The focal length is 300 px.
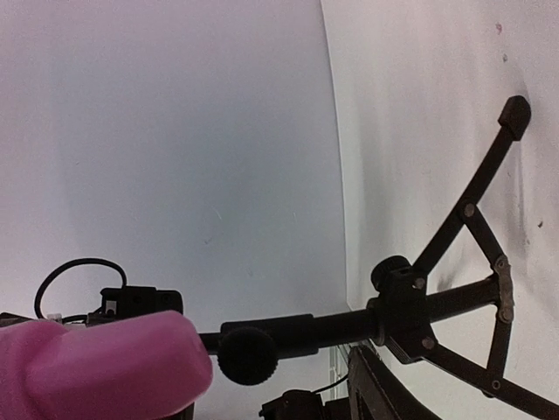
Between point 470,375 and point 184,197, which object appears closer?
point 470,375

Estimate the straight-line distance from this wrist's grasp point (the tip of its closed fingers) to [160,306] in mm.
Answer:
129

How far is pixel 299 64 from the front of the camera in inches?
16.96

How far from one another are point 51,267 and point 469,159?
2.119 feet

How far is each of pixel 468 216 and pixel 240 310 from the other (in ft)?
1.493

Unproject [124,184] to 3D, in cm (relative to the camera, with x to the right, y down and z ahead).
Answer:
(-24.2, -4.3, 44.6)

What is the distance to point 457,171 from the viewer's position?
0.183 m

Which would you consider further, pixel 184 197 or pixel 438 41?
pixel 184 197

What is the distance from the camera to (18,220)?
1.434ft

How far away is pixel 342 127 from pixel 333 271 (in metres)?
0.241

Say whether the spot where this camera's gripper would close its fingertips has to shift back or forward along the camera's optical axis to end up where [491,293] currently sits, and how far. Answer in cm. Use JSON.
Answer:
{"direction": "forward", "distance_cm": 1.8}

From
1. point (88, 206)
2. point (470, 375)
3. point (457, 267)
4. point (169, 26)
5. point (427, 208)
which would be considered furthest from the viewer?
point (88, 206)

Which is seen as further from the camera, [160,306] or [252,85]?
[252,85]

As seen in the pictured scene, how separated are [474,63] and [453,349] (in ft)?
0.688

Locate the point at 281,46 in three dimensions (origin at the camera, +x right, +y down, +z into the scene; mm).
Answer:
(13, -256, 423)

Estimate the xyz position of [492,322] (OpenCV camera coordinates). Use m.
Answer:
(0.142, 0.073, 0.151)

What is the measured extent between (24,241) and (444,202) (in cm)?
66.8

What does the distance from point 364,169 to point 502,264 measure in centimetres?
26.8

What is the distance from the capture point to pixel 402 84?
0.775 ft

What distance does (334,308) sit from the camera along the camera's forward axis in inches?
20.49

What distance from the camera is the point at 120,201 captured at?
0.451 metres

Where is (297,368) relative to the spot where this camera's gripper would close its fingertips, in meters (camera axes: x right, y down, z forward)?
(0.049, 0.269, 0.460)

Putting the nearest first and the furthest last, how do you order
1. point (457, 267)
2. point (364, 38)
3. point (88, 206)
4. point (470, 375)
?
point (470, 375), point (457, 267), point (364, 38), point (88, 206)

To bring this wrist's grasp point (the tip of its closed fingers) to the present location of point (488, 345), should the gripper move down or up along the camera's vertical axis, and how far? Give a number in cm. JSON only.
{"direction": "down", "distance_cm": 3.8}

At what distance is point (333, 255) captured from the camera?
1.633 feet

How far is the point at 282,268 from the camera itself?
0.495 meters

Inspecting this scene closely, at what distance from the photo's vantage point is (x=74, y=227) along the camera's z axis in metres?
0.452
